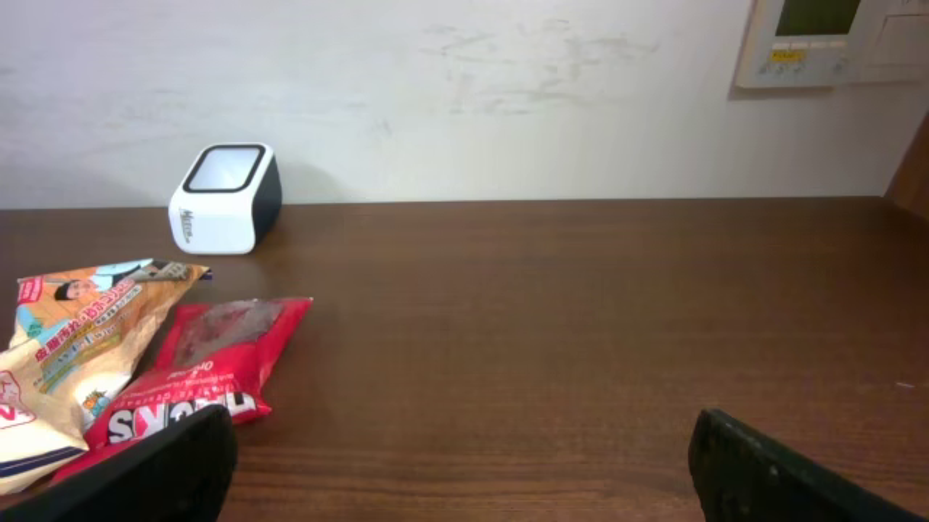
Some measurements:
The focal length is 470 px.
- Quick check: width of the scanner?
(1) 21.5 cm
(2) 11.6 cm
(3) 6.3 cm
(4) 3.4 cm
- 2
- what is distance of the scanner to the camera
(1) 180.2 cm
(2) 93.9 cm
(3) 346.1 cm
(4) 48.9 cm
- 4
